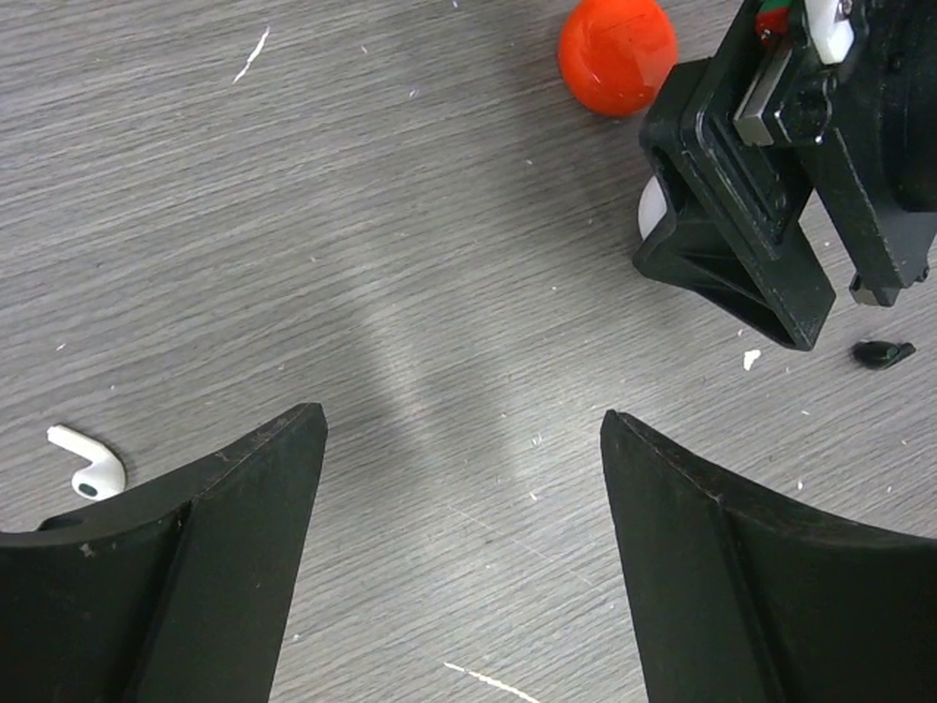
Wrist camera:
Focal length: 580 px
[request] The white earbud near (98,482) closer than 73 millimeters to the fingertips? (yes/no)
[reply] No
